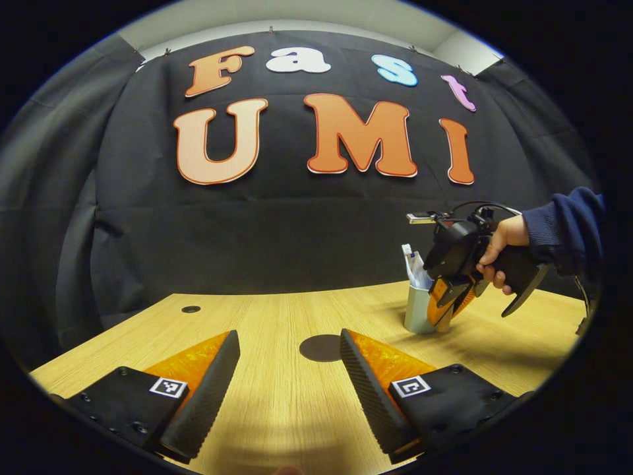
**between the cup near (417,308) and the desktop near (264,323) which is further from camera**
the desktop

**Of the coaster near (320,348) and the spot at pixel (287,122), which is a longer way from the camera?**
the spot at pixel (287,122)

**Determine whether the spot at pixel (255,354) is positioned farther from the camera than the spot at pixel (206,154).**
no

**If I'm looking through this camera, how far away is the spot at pixel (334,373)? Roughly is fine.**
0.26 m

**the depth at the spot at pixel (155,326)? Roughly is fine.**
0.35 m

**Is the spot at pixel (421,230) less than 1.2 m out from the lens?**
yes

